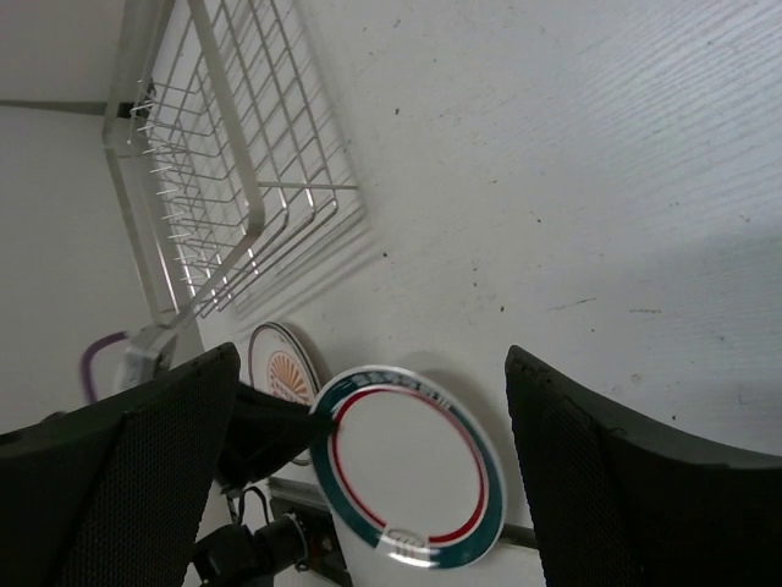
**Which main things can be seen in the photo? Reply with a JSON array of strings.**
["wire rack", "plate with a teal rim and red ring", "plate with an orange sunburst design", "black gripper fingers", "white tabletop", "purple cable"]

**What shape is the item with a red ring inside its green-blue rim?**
Round

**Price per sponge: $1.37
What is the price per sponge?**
$1.37

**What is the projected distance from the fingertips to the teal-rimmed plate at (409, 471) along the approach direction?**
About 2.6 inches, forward only.

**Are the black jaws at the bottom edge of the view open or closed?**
Open

